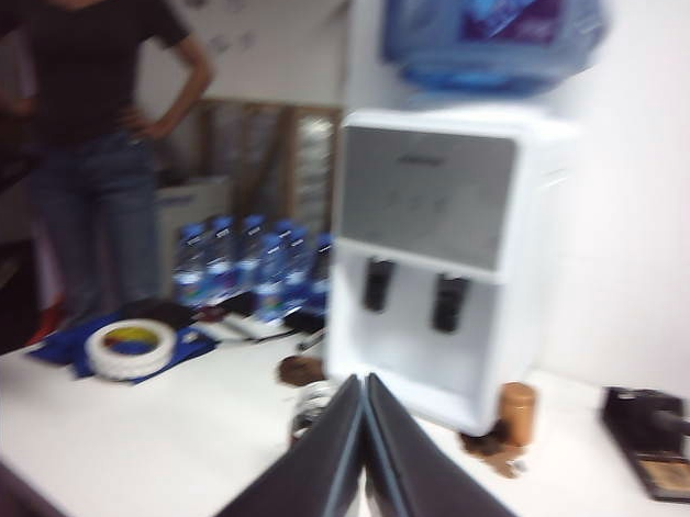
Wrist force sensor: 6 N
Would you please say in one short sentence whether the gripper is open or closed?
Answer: The gripper is closed.
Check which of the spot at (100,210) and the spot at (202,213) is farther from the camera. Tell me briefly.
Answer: Probably the spot at (202,213).
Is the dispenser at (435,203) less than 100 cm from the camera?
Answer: yes
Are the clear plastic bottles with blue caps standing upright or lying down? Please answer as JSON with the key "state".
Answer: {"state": "upright"}
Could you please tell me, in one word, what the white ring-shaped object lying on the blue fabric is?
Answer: Tape
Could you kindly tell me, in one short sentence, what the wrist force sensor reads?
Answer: The wrist force sensor reads 6 N.
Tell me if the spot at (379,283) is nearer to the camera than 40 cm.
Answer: no
